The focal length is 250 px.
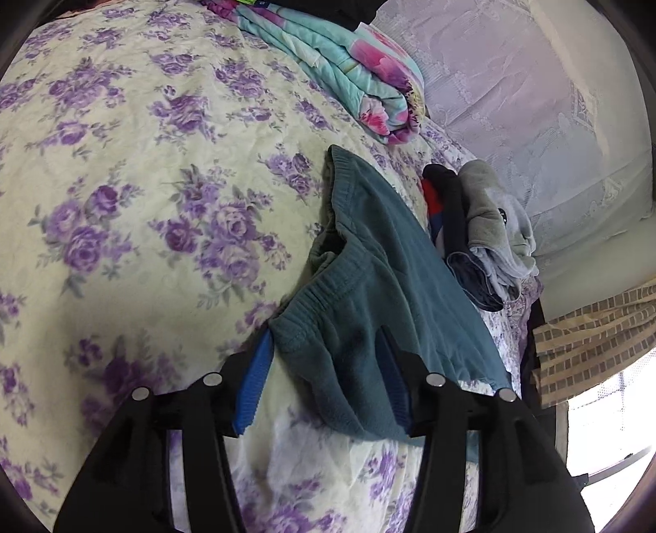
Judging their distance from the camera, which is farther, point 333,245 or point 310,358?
point 333,245

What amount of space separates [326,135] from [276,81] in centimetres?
8.8

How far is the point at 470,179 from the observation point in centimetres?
36.8

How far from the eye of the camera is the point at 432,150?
588 millimetres

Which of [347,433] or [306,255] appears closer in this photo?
[347,433]

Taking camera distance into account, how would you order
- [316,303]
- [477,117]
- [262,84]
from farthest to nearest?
1. [477,117]
2. [262,84]
3. [316,303]

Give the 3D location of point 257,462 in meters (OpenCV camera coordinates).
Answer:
(-0.030, 0.087, 0.086)

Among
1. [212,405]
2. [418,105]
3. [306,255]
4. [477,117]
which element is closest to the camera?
[212,405]

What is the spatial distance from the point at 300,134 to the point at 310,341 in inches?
7.11

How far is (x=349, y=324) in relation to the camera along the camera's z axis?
138 millimetres

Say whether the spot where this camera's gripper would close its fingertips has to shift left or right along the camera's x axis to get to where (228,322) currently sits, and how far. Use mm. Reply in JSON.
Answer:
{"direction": "left", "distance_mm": 44}

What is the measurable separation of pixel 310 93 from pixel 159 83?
18.7 cm

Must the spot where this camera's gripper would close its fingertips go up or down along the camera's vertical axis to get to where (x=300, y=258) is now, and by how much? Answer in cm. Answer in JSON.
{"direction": "up", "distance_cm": 4.2}

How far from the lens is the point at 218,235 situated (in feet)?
0.399

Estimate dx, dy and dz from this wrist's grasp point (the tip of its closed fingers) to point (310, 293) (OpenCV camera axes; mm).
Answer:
(-8, -22, 6)

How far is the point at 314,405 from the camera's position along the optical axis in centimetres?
11.9

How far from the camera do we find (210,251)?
0.377 feet

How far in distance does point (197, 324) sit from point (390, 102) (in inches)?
14.09

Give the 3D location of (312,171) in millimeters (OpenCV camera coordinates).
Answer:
(-10, -81, 199)

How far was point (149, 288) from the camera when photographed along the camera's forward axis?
3.45 inches

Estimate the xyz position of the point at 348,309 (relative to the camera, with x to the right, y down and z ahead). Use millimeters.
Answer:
(13, 23, 140)

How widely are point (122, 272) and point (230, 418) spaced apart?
73 mm

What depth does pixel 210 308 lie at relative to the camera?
10.5cm

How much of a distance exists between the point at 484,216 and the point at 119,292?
0.408 metres

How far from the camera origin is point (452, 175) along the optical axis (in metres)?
0.395

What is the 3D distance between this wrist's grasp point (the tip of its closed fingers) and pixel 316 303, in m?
0.018
